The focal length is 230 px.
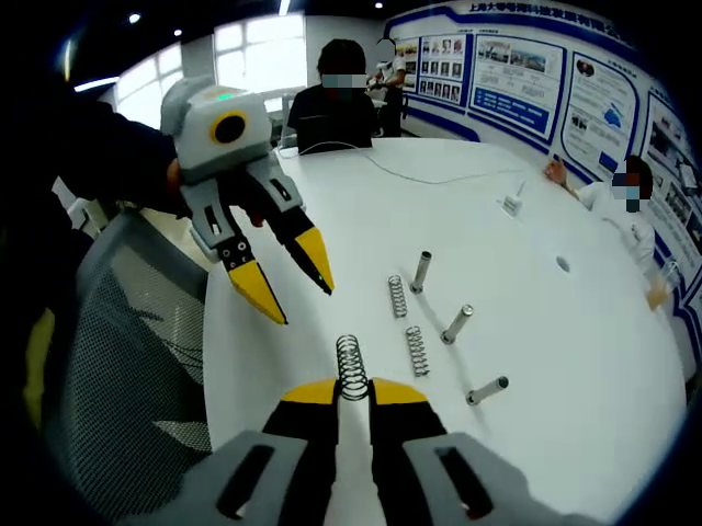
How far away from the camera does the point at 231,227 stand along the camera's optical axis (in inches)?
5.71

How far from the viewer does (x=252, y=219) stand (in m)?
0.203

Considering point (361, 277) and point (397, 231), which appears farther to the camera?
point (397, 231)

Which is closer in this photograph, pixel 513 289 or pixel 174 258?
pixel 174 258

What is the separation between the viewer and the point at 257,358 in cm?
21.4

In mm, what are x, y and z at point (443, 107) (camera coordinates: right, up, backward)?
(1237, 2276, -2463)

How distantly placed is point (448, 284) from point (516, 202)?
0.947 ft

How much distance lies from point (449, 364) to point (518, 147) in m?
2.535

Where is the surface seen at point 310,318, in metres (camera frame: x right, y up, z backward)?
(-0.049, -0.053, -0.251)

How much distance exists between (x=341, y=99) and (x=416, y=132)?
349.0 cm

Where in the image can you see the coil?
(351, 367)

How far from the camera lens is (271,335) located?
234 millimetres

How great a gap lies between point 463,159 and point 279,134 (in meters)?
1.829

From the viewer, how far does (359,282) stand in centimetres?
28.7

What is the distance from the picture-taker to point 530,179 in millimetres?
607

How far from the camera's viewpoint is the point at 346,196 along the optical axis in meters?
0.432

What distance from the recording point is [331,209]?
39.8cm

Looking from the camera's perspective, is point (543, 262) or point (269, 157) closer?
point (269, 157)
